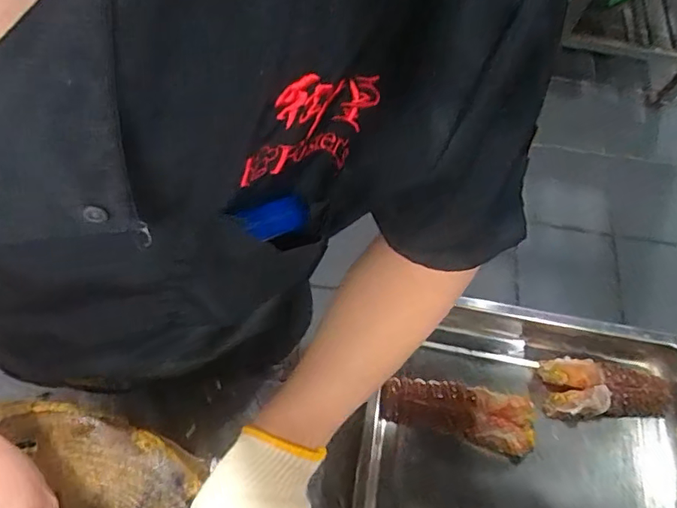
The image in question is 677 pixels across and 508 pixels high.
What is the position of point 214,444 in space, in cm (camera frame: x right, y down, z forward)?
(-14.0, 21.4, 58.8)

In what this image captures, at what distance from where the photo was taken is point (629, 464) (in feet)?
2.029

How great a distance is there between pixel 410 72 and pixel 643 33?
5.883 feet

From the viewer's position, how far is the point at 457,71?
238 millimetres

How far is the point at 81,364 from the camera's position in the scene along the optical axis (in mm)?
379

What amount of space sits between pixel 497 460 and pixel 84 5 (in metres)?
0.605

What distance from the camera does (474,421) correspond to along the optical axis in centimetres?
59.4

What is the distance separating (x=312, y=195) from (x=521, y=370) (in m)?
0.454

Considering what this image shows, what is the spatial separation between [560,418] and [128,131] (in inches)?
23.16

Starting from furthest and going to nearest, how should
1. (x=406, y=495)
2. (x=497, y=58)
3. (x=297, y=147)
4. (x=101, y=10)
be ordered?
(x=406, y=495) → (x=297, y=147) → (x=497, y=58) → (x=101, y=10)

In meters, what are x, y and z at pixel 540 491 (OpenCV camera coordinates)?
(0.230, 0.271, 0.615)

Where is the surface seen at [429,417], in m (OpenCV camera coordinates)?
(0.102, 0.183, 0.598)

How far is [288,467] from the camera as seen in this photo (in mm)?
398

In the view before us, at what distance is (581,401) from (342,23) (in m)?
0.527

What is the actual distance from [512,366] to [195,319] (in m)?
0.452

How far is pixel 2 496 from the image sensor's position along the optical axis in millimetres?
303

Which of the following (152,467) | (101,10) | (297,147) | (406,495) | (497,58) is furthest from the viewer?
(406,495)

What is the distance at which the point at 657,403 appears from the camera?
63.4 cm

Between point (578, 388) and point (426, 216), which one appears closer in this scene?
point (426, 216)

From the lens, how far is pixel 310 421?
401mm

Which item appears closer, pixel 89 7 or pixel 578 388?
pixel 89 7

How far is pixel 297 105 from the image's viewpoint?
0.248 m
